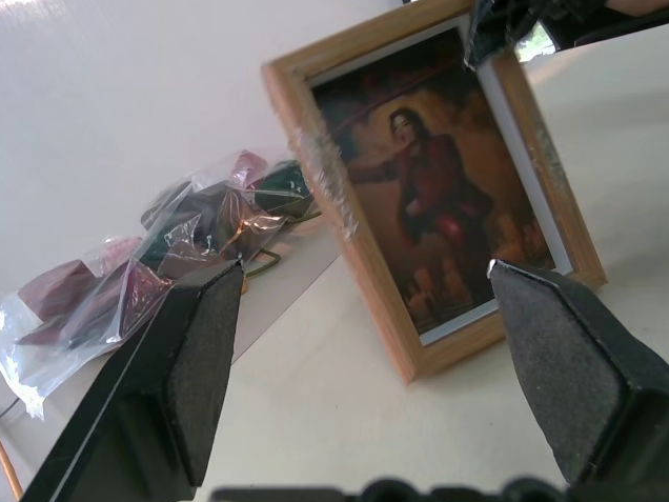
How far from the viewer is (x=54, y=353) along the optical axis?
335 mm

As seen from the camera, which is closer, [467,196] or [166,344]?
[166,344]

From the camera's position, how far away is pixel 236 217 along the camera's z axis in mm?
407

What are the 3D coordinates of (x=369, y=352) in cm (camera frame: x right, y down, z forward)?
(2.0, 5.8, 23.7)

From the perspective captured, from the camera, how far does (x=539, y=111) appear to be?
212 mm

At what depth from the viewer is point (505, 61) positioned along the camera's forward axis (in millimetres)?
207

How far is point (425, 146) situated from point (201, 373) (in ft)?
0.579

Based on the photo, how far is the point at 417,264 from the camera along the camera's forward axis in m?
0.218

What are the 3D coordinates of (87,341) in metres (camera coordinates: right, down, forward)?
(-0.197, 0.072, 0.327)

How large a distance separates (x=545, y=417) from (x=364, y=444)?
0.401 feet

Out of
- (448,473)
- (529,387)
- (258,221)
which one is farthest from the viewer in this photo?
(258,221)

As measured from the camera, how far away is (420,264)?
8.60 inches

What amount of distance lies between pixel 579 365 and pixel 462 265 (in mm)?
153

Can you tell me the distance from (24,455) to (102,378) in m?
0.304

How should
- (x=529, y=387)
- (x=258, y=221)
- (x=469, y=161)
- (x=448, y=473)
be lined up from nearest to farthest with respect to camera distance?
(x=529, y=387)
(x=448, y=473)
(x=469, y=161)
(x=258, y=221)

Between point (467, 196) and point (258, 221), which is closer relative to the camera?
point (467, 196)

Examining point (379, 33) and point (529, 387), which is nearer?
point (529, 387)

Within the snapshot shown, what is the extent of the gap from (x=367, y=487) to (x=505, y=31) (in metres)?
0.203

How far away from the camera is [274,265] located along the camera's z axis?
1.265 feet

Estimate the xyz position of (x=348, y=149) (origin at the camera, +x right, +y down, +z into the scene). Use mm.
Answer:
(7, -52, 212)

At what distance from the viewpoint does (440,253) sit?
0.219 meters

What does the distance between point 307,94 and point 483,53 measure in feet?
0.286

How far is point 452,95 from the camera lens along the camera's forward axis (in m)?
0.214
